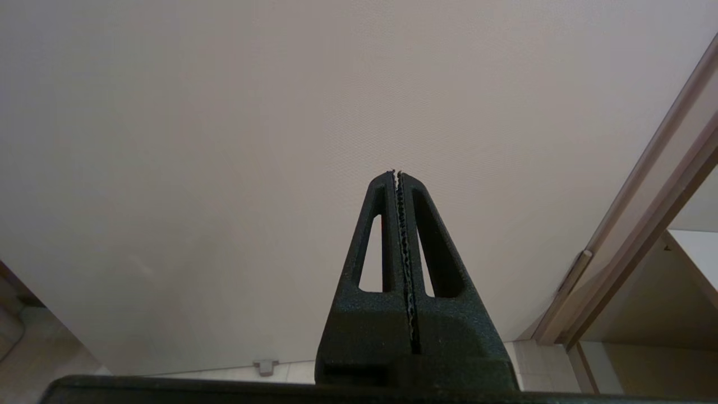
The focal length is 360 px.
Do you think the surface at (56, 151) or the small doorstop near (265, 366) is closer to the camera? surface at (56, 151)
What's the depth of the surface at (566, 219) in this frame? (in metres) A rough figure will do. 0.48
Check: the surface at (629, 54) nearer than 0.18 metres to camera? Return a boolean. false
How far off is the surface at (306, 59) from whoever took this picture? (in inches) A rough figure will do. 12
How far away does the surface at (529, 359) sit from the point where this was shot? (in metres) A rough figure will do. 0.75
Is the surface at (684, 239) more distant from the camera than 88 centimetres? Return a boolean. false
